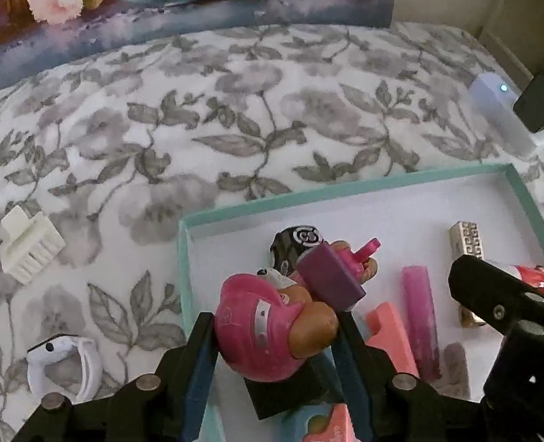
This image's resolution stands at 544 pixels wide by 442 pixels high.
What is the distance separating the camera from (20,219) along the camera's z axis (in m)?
0.206

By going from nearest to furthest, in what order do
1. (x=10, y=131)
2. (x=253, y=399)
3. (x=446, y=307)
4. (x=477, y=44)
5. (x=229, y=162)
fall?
1. (x=253, y=399)
2. (x=446, y=307)
3. (x=229, y=162)
4. (x=10, y=131)
5. (x=477, y=44)

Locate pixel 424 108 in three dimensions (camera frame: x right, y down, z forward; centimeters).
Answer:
(16.1, -12.0, 30.4)

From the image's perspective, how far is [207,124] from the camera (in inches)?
10.98

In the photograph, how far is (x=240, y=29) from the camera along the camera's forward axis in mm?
364

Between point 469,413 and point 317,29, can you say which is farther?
point 317,29

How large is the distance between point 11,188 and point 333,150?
0.310 meters

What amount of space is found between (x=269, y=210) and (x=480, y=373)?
0.584 feet

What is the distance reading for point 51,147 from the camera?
10.56 inches

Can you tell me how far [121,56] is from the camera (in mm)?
338

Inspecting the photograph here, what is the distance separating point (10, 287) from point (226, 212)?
196mm

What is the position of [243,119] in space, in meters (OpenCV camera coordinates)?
(-0.026, -0.091, 0.283)

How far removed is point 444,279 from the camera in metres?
0.216

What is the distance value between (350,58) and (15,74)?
458 millimetres

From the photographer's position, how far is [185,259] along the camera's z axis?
0.638 ft

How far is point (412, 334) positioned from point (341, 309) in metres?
0.101

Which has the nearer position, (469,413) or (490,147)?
(469,413)

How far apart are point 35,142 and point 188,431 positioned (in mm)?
339

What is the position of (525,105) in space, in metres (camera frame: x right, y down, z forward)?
(0.280, -0.133, 0.263)

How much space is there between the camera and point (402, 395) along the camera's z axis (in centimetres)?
6.7

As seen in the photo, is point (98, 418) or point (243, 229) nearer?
point (98, 418)

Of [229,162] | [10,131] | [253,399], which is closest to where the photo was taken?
[253,399]

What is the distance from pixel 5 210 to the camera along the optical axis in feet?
0.769
